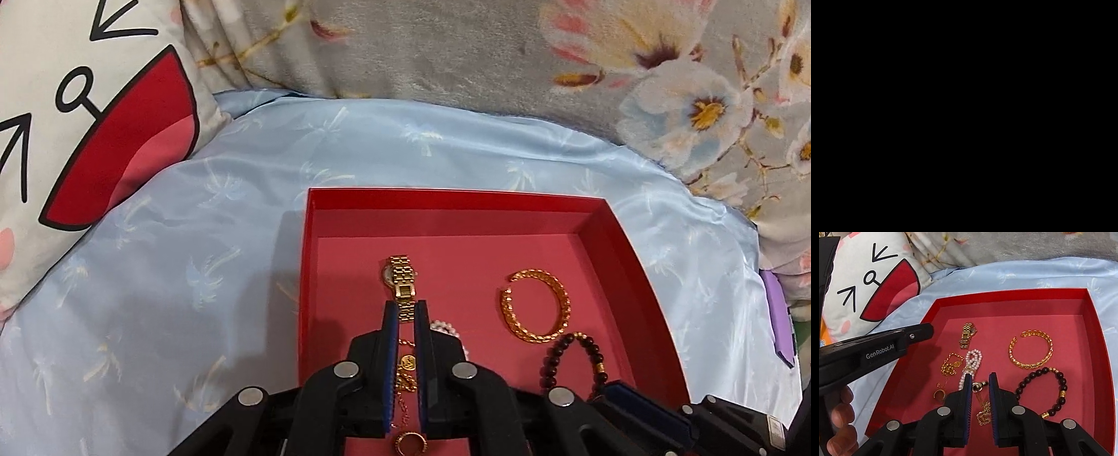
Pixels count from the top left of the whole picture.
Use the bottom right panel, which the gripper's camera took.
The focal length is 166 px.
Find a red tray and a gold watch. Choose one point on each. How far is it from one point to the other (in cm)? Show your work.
Red tray: pixel (1098, 325), depth ≈ 14.7 cm
Gold watch: pixel (967, 332), depth ≈ 24.9 cm
Difference in the image plane ≈ 14.7 cm
Depth difference = 24.9 - 14.7 = 10.2 cm
Straight-line distance = √(difference in the image plane² + depth difference²) = √(14.7² + 10.2²) = 17.9 cm
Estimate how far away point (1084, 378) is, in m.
0.16
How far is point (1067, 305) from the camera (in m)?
0.21
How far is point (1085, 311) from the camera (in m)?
0.20
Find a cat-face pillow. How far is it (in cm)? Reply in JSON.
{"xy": [873, 279], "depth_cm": 32.7}
